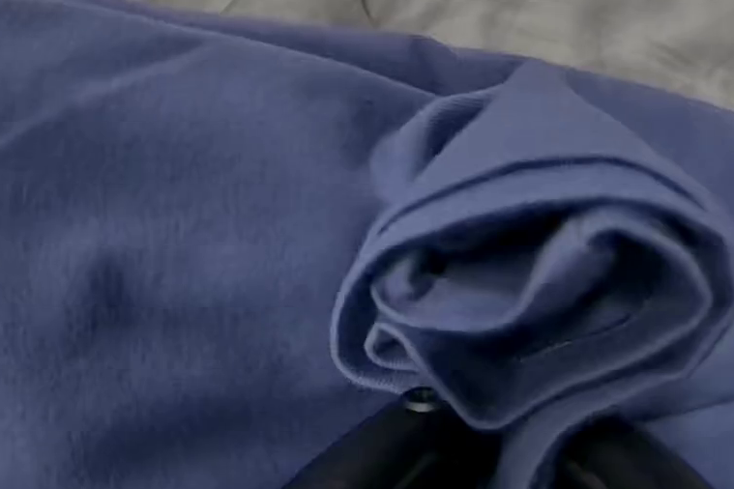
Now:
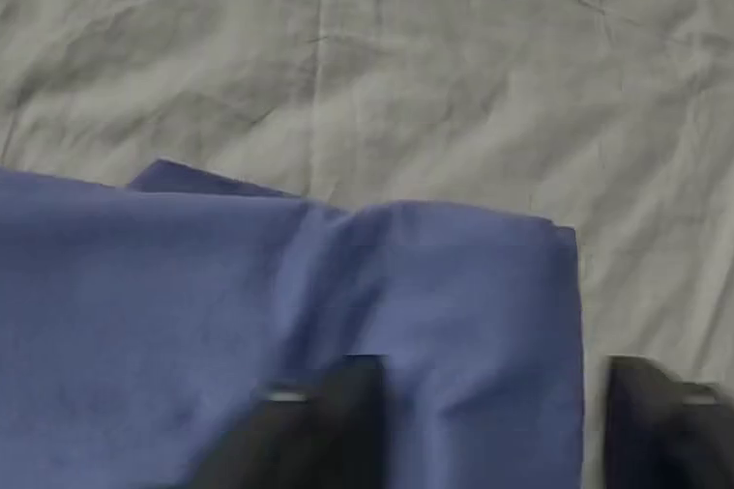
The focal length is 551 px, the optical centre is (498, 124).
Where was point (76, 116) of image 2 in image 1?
out of view
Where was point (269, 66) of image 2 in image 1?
out of view
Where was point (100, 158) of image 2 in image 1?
out of view
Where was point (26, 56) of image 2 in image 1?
out of view
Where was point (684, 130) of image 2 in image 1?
out of view
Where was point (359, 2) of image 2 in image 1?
out of view
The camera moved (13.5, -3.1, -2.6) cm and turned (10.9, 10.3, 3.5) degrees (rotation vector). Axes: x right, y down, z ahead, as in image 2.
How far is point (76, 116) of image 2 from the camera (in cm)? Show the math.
Match in image 1: out of view, so can't triangulate
Estimated depth ≈ 16.9 cm
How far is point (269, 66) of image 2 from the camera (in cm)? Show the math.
Match in image 1: out of view, so can't triangulate
Estimated depth ≈ 22.4 cm
